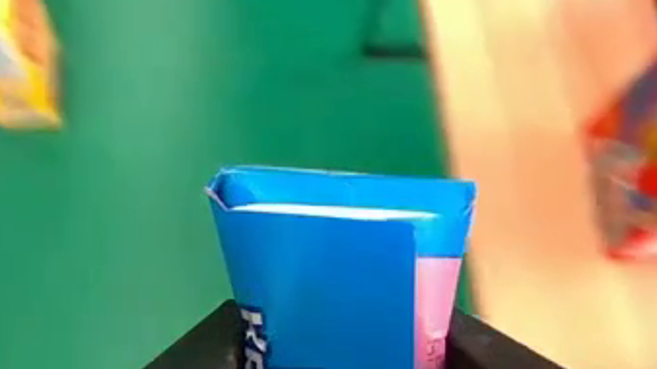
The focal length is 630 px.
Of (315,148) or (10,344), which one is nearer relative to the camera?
(10,344)

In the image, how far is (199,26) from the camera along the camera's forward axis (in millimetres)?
511

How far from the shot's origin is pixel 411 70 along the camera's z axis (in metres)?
0.520

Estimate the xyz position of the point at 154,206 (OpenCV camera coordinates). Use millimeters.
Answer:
(-124, 16, 444)

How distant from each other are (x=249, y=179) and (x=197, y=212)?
36.7 cm

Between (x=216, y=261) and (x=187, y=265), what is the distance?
0.020 metres

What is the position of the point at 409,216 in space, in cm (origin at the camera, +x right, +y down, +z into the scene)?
(1.1, 0.4, 8.8)

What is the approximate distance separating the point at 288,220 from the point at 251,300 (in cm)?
1.2

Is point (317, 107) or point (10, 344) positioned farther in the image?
point (317, 107)

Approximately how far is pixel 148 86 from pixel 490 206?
0.286m

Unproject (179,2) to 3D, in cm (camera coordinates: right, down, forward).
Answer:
(-12.1, -14.7, 51.7)

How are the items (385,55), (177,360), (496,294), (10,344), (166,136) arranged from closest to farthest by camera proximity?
(177,360) < (496,294) < (10,344) < (166,136) < (385,55)

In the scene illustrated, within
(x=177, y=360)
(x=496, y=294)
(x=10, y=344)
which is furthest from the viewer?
(x=10, y=344)

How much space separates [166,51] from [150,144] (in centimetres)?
8.2

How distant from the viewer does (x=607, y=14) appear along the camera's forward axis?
0.375 meters

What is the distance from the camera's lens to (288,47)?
1.685ft

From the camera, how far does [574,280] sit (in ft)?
1.000

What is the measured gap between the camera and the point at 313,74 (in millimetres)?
506

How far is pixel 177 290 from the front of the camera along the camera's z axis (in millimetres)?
423

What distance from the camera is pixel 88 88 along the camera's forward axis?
0.475m

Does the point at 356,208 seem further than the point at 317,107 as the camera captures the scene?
No

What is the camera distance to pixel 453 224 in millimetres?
90

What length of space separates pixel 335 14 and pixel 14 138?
0.881 feet
